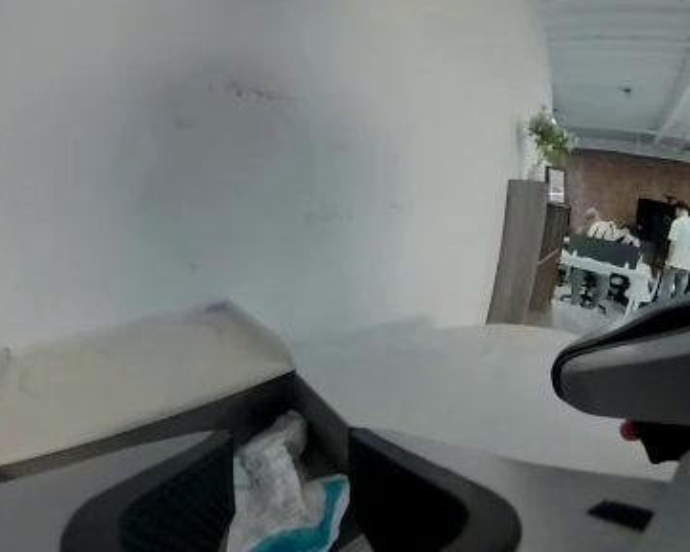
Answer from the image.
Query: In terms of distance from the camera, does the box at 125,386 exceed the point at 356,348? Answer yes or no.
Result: no
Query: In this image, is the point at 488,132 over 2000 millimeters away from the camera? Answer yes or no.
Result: no
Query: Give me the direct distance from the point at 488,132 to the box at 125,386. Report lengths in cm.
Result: It's about 93.8 centimeters.
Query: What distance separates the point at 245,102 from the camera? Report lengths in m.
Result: I'd say 0.277 meters.
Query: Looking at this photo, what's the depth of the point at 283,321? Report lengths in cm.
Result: I'd estimate 37.9 centimeters.
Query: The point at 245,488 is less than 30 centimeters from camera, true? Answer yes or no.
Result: yes
